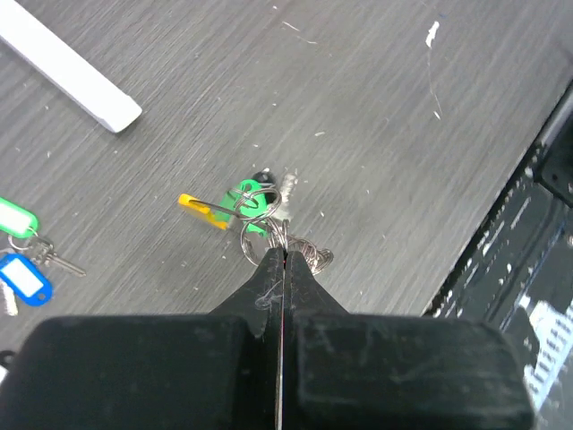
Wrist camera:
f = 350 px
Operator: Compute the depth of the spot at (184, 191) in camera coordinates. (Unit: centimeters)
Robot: around 30.3 cm
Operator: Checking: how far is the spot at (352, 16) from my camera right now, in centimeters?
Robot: around 35.4 cm
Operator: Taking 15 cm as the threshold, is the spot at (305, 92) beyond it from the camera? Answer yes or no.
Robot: yes
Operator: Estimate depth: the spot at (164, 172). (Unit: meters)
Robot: around 0.304 m
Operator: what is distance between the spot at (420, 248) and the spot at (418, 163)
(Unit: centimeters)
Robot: around 8.2 cm
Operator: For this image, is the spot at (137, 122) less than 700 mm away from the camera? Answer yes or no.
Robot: yes
